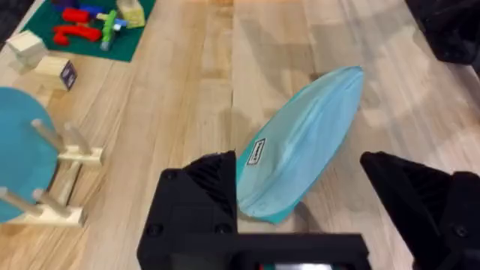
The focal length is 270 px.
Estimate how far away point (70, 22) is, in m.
0.411
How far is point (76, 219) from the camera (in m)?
0.257
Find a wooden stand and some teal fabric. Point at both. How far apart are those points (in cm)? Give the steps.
Wooden stand: pixel (50, 213), depth ≈ 25.6 cm
Teal fabric: pixel (280, 168), depth ≈ 23.3 cm
Difference across the image ≈ 21.7 cm
Depth difference = 25.6 - 23.3 = 2.3 cm
Distance = √(difference across the image² + depth difference²) = √(21.7² + 2.3²) = 21.8 cm
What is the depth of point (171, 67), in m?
0.396
